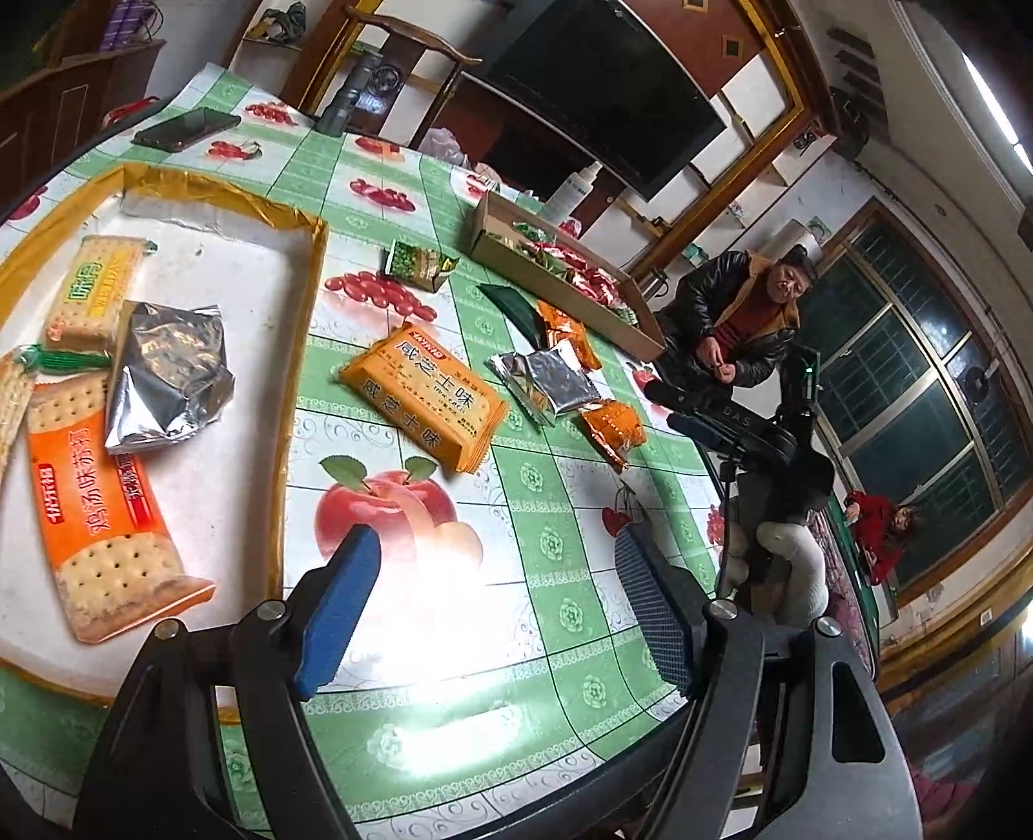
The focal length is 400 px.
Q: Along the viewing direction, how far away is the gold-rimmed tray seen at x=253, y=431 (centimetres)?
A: Roughly 16.9 centimetres.
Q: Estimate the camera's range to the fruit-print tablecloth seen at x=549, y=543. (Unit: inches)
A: Roughly 9.7 inches.
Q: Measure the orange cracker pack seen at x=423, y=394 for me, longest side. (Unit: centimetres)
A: Roughly 9.5 centimetres.
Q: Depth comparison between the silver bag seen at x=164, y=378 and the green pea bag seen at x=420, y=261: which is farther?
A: The green pea bag.
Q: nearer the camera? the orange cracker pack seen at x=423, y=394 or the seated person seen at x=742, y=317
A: The orange cracker pack.
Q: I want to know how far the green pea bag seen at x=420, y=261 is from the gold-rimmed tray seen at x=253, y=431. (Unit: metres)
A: Roughly 0.215 metres.
